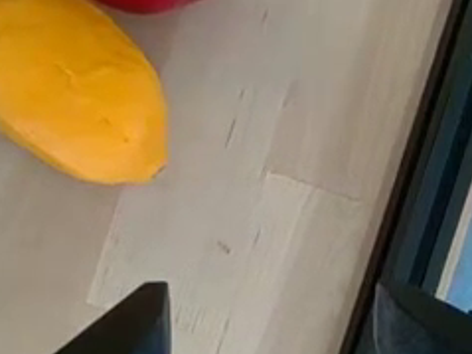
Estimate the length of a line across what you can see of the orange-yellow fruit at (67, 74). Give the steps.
Physical size ≈ 4.7 cm
Edge pixels: (7, 135), (116, 26)
Size in the image = √((116 - 7)² + (135 - 26)²) = 154 px
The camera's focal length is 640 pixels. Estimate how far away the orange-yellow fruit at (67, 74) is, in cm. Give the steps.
Depth = focal length × physical size / size in the image = 640 × 4.7 / 154 = 19.5 cm
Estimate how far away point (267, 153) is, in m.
0.244
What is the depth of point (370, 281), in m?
0.250
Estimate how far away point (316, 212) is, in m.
0.250
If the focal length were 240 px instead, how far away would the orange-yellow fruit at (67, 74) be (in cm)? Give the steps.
Depth = focal length × physical size / size in the image = 240 × 4.7 / 154 = 7.3 cm
